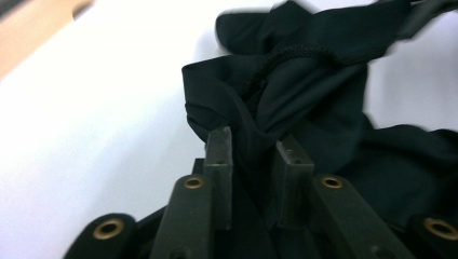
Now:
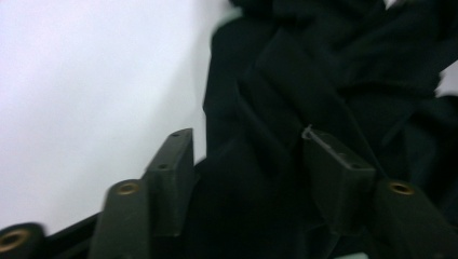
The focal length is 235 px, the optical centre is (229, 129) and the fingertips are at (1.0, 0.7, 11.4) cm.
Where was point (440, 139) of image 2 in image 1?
[439, 173]
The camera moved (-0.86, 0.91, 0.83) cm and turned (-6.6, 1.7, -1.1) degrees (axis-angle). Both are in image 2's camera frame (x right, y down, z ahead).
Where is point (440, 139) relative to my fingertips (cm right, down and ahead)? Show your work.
Same point in image 1: (439, 173)
Lens distortion: small
Corrected for the turn = (439, 173) rotated by (6.6, -1.7, 1.1) degrees = (423, 148)
Disparity in x = 423 - 440 = -17 px
Pixels from centre = 423 - 229 = 194 px
Depth = (focal length * move right - pixels from centre * move ahead) / disparity = (235 * (-0.86) - 194 * 0.83) / (-17) = (-202.1 - 161.02) / (-17) = -363.12 / (-17) = 21.4 cm
Right of the camera ~ 19.4 cm
Down from the camera ~ 0.9 cm
Offset = (right, down, depth) - fingertips = (19.4, 0.9, 21.4) - (1.0, 0.7, 11.4) = (18.4, 0.2, 10.0) cm
Between the fingers? no
